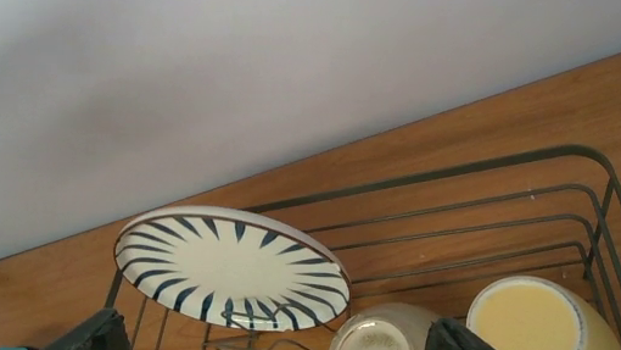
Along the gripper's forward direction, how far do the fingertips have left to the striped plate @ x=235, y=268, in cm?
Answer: 25.2 centimetres
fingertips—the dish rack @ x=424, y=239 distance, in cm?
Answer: 38.0 centimetres
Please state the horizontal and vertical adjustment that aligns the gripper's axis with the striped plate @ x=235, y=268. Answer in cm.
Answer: left 3.5 centimetres, down 19.1 centimetres
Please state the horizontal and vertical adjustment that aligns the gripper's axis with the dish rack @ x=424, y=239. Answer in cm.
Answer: right 13.8 centimetres, down 19.2 centimetres
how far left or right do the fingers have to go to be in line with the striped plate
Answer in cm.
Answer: left 3.5 centimetres
